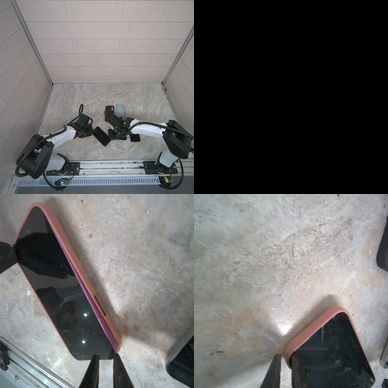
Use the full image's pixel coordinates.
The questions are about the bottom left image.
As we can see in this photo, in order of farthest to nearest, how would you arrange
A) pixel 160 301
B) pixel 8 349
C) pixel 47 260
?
pixel 8 349, pixel 47 260, pixel 160 301

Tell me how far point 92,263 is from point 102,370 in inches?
4.96

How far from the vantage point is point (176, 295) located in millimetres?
81

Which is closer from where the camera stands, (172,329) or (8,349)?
(172,329)

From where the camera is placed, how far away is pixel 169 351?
9.3 cm

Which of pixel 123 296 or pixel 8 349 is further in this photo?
pixel 8 349

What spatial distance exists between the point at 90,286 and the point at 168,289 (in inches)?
2.58

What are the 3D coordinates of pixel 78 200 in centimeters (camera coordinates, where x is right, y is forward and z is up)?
(-1.5, 9.7, 7.0)

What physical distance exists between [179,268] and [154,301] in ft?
0.096

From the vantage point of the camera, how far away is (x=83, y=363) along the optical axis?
0.491 ft

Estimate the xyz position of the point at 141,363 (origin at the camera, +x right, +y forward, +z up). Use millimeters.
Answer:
(48, 109, -73)

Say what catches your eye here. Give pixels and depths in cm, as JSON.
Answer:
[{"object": "salmon-pink phone case", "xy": [71, 249], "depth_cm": 10.4}]

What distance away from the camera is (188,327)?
0.270 feet

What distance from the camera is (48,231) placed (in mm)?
104

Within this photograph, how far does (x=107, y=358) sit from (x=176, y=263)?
10.6 centimetres

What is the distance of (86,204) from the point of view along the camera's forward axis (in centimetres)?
9.5

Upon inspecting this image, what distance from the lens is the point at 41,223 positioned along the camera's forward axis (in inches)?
4.16

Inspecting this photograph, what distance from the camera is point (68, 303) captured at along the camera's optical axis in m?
0.118
